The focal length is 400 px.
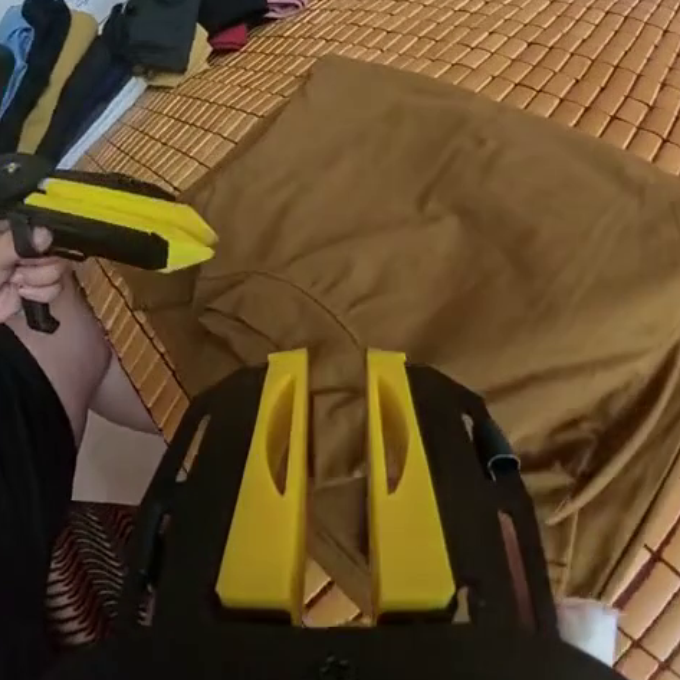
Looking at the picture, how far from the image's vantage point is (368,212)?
288mm

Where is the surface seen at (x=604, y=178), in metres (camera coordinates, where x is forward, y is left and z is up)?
(0.235, -0.185, 0.113)

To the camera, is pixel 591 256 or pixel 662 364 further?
pixel 591 256

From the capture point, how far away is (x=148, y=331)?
324 millimetres

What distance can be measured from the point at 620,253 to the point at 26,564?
0.502 meters

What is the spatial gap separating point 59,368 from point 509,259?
1.469 ft

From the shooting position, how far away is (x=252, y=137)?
377mm

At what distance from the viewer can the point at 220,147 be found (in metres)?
0.395

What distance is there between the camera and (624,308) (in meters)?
0.195

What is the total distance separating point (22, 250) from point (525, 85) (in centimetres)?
40.4

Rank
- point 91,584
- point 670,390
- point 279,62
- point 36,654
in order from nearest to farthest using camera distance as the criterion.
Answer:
point 670,390 → point 36,654 → point 91,584 → point 279,62

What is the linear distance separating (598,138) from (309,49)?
0.366m

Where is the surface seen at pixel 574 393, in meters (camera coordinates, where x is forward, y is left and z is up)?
(0.190, -0.123, -0.027)

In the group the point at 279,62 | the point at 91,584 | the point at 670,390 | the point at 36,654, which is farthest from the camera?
the point at 279,62

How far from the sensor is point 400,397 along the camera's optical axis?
0.096m

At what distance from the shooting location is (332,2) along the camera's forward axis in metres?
0.485

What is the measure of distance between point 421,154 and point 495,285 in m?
0.132

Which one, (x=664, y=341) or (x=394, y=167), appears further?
(x=394, y=167)

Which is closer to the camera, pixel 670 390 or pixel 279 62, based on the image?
pixel 670 390

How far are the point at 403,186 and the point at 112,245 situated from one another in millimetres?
204

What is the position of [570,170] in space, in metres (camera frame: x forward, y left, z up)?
(0.247, -0.164, 0.121)

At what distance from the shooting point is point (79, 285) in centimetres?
42.1

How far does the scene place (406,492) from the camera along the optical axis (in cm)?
7.4
